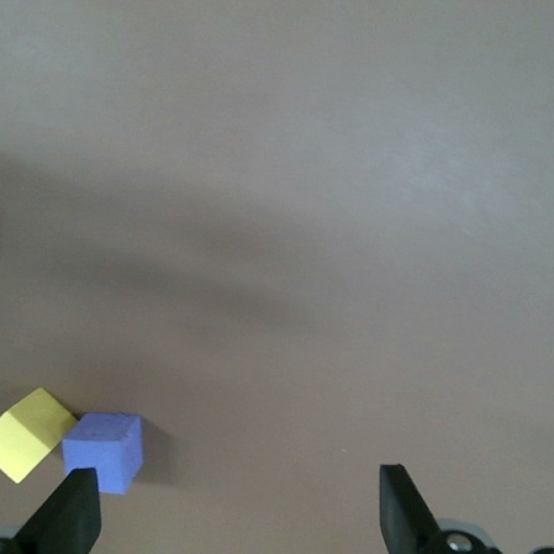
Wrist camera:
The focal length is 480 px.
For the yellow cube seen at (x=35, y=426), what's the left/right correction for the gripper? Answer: Left: 9.0 in
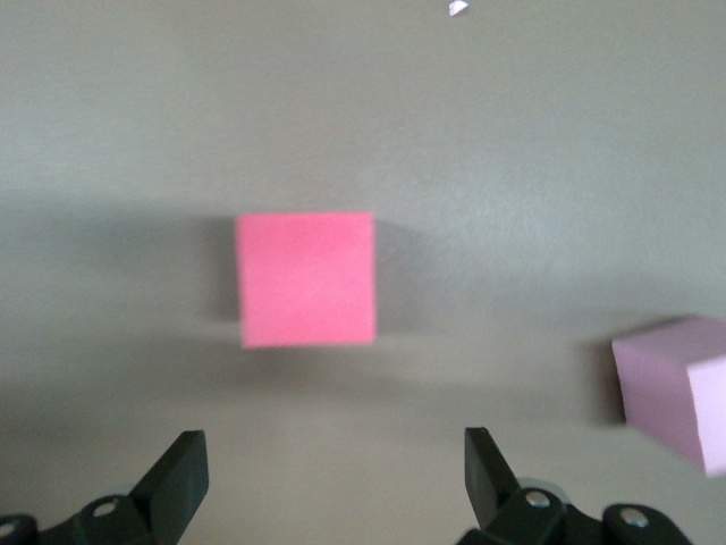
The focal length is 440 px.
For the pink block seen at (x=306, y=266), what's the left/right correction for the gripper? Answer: Left: 0.6 in
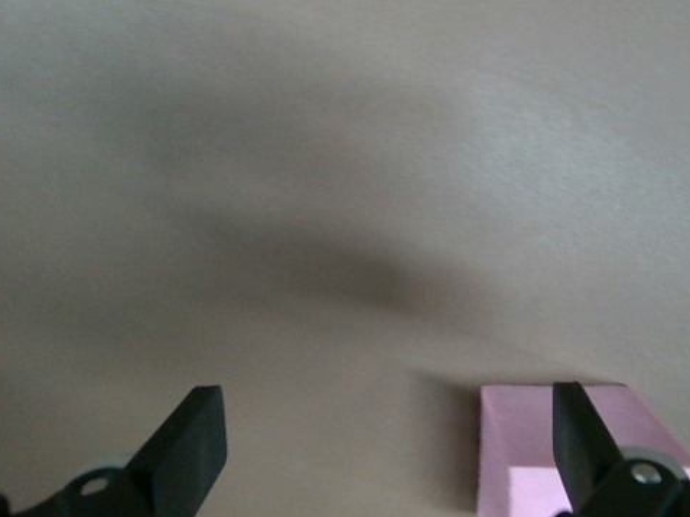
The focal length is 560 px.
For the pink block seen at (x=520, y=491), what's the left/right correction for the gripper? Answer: Right: 1.6 in
